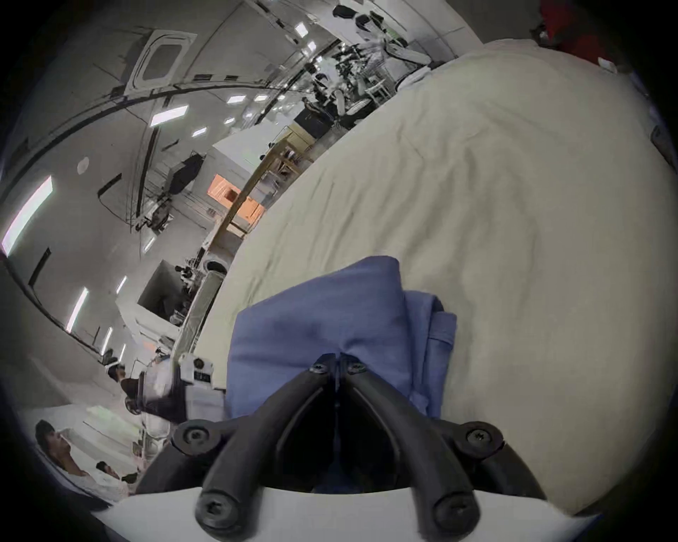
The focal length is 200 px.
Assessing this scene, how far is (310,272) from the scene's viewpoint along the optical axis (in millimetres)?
274

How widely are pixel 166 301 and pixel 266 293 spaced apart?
8085 millimetres

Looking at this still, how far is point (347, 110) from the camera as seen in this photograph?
2.788 m

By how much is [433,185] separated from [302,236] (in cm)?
26.8

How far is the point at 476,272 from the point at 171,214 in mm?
9313

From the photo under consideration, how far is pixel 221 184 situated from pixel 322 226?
8130 millimetres

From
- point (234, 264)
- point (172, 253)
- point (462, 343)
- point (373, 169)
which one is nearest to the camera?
point (462, 343)

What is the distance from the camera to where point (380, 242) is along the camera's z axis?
0.197 metres

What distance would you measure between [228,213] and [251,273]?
1808mm

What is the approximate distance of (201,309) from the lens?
5.492 ft

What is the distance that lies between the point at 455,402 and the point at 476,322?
0.153ft

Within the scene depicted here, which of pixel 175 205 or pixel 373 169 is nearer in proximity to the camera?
pixel 373 169

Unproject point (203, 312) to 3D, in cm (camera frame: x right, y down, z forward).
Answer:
(-135.0, 40.7, 167.8)

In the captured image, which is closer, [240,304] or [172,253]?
[240,304]

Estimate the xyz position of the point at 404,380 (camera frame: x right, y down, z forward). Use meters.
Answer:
(0.035, 0.059, 0.094)

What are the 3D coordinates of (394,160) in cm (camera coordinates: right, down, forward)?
(8.6, -17.3, 27.6)

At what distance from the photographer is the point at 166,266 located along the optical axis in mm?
5440

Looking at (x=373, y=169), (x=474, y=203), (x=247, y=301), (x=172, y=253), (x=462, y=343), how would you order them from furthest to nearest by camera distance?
1. (x=172, y=253)
2. (x=247, y=301)
3. (x=373, y=169)
4. (x=474, y=203)
5. (x=462, y=343)

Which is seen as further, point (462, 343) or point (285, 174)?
point (285, 174)

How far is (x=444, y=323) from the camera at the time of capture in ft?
0.349

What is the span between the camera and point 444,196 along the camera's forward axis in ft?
0.534

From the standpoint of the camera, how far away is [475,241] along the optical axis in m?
0.120

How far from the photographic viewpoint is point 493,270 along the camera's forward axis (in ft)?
0.333
